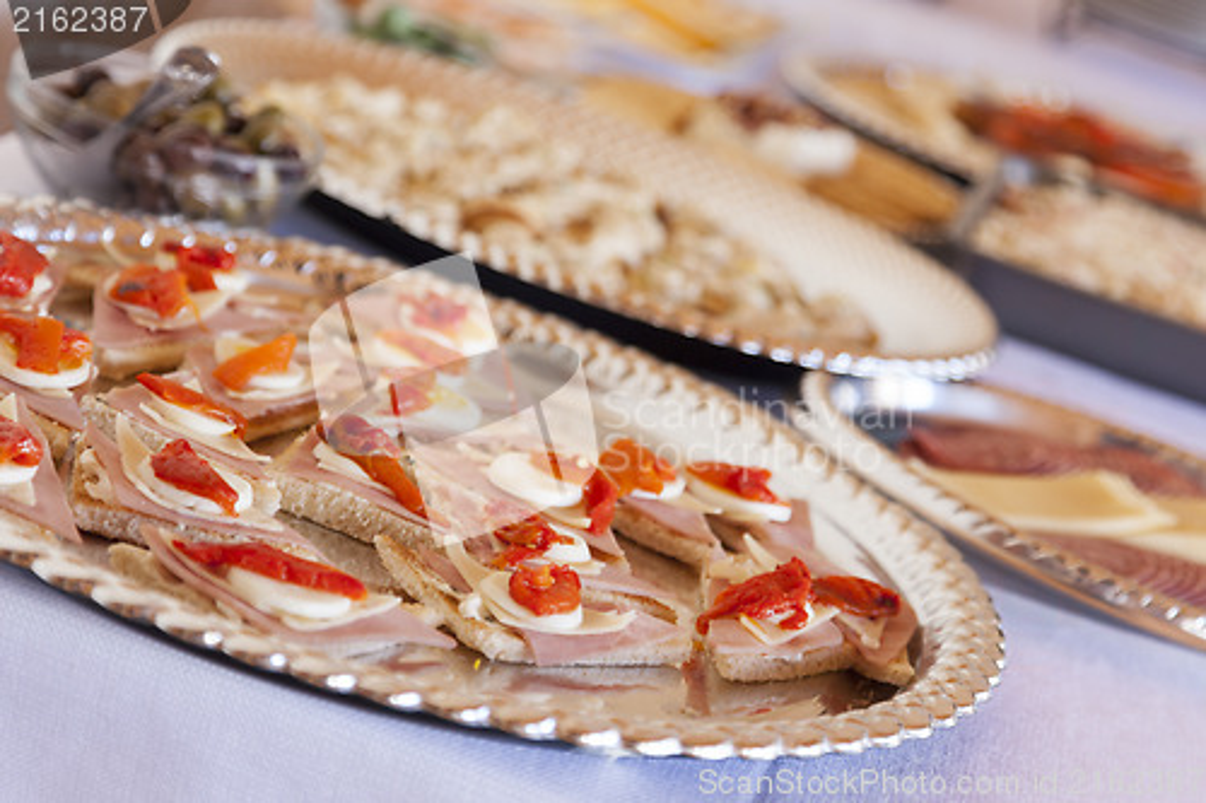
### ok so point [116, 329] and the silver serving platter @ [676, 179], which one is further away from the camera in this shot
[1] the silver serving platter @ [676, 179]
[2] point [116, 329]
1

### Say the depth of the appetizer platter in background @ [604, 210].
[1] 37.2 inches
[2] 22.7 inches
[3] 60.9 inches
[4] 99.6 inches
1

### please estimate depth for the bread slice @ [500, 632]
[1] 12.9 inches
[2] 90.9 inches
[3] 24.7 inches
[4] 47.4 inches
3

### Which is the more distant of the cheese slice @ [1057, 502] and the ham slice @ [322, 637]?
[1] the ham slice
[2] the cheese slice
2

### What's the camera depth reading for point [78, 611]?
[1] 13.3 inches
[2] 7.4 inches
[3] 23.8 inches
3

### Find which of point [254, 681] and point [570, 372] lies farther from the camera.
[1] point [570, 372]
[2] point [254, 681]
1

